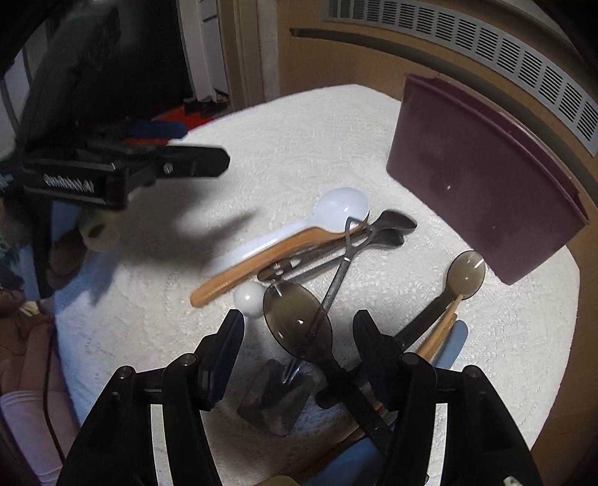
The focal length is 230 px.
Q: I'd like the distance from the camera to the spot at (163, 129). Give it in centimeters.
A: 16.4 cm
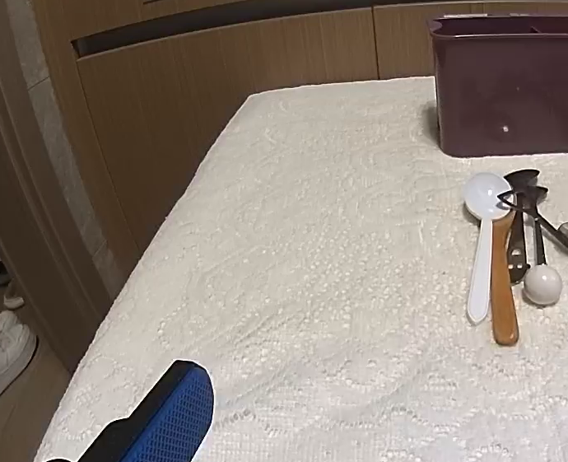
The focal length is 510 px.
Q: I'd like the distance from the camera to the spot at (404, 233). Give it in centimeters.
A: 32.9 cm
